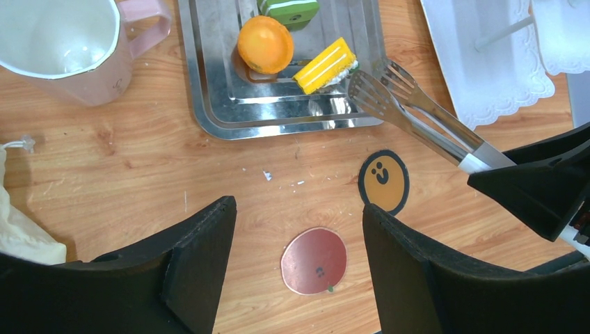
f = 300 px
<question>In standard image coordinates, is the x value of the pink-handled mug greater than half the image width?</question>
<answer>no</answer>
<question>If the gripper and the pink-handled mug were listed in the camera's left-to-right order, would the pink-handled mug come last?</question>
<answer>no</answer>
